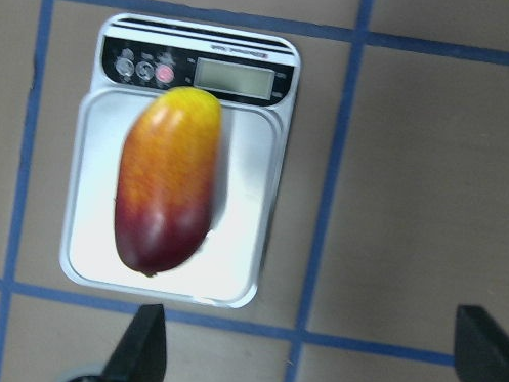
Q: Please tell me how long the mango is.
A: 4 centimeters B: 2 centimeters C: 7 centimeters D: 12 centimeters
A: D
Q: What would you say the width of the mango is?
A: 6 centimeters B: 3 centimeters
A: A
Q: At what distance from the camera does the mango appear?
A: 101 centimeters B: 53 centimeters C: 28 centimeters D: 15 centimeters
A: C
